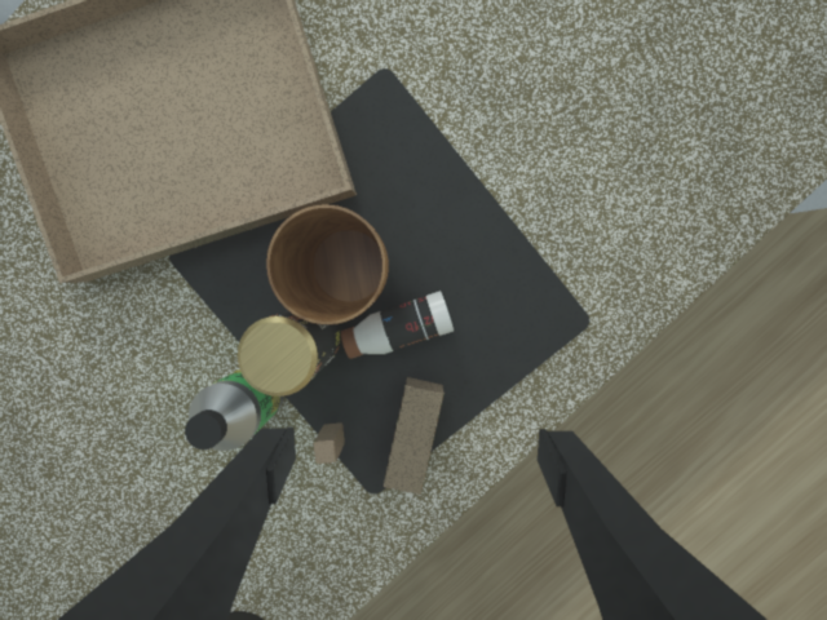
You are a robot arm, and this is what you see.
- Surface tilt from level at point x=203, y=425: 0 degrees
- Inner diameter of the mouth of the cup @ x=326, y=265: 89 mm
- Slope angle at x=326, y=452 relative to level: 0 degrees
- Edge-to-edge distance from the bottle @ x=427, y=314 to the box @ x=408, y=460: 34 mm
